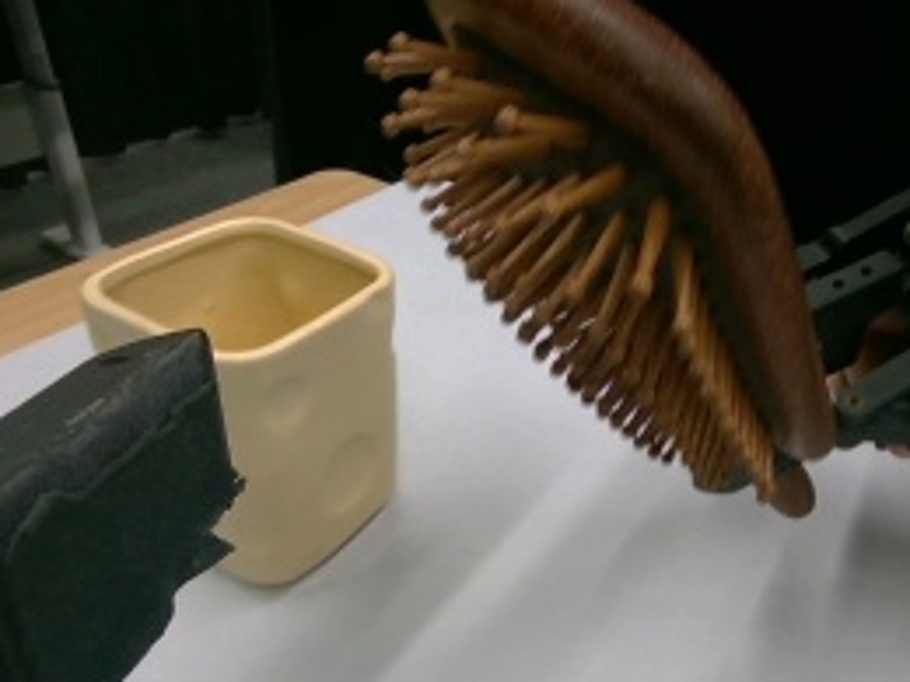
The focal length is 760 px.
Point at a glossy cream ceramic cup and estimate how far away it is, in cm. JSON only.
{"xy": [285, 292], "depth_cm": 31.2}
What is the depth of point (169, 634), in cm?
26.9
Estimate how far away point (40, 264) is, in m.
1.665
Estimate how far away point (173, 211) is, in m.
1.909
